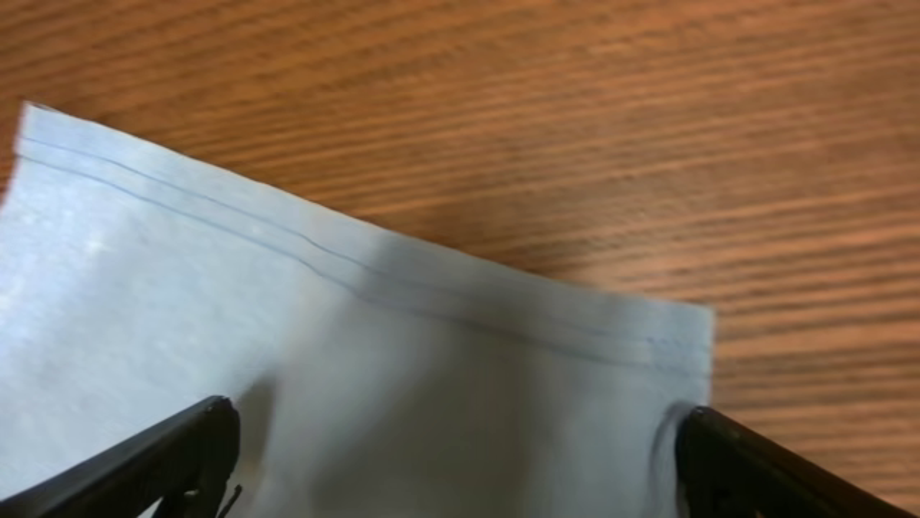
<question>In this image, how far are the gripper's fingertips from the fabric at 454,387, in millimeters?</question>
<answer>about 19 mm</answer>
